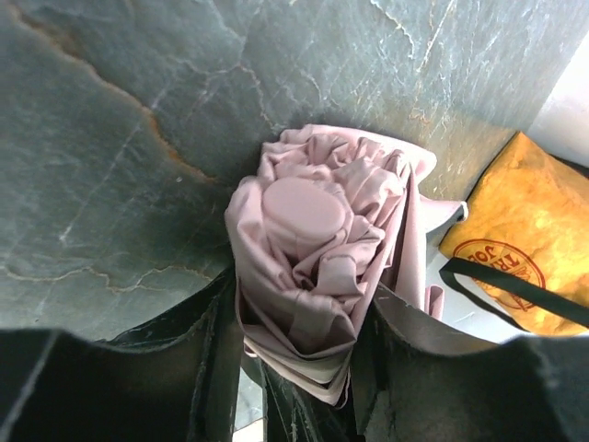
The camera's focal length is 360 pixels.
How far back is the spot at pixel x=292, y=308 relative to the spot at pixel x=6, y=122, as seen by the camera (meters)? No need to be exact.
0.04 metres
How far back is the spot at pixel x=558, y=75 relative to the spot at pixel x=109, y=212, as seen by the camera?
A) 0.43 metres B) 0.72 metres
A) 0.43 metres
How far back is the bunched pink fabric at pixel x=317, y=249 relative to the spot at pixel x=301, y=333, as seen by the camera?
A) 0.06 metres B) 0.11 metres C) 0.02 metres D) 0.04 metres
C) 0.02 metres
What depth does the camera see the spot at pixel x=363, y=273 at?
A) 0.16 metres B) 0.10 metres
B) 0.10 metres
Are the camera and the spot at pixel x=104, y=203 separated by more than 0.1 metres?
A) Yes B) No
B) No
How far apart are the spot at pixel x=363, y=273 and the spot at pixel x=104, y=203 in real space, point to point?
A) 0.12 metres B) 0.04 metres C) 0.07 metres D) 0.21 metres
C) 0.07 metres
